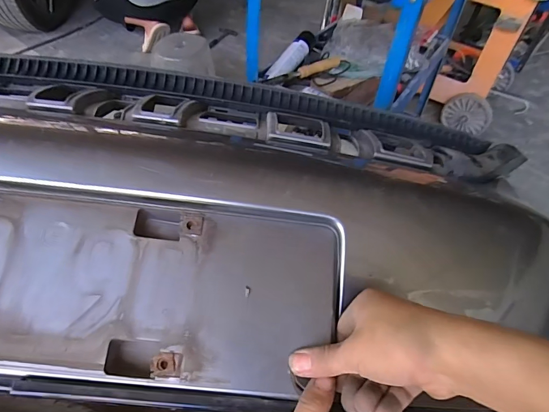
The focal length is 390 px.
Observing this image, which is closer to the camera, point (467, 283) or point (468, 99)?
point (467, 283)

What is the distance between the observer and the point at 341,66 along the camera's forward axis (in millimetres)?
1018

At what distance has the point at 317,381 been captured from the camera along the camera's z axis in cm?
30.3

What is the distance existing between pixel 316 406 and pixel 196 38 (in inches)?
63.22

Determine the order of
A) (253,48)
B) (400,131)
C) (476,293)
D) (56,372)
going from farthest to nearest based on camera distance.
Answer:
(253,48) > (476,293) > (400,131) > (56,372)

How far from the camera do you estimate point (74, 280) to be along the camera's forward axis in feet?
1.06

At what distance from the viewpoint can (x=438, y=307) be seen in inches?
27.21

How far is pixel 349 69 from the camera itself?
1.01 m

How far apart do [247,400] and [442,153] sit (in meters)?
0.36

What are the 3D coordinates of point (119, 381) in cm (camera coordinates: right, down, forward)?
(-12.0, 13.5, 29.8)

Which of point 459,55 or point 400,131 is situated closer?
point 400,131

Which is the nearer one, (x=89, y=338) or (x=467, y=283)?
(x=89, y=338)

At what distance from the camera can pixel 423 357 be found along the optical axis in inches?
9.31

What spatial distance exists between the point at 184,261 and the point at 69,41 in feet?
6.78

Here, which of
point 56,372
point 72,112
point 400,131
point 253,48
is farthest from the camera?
point 253,48

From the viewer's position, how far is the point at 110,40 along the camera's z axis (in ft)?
6.58

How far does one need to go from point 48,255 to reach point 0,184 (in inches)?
3.15

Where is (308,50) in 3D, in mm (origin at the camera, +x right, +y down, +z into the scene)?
(91, -421, 1050)

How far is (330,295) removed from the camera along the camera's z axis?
13.27 inches

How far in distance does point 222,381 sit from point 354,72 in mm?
881

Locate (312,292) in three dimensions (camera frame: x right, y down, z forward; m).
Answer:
(0.033, 0.076, 0.338)

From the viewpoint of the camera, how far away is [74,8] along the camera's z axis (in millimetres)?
2089

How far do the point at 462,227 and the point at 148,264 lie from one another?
53.0 cm
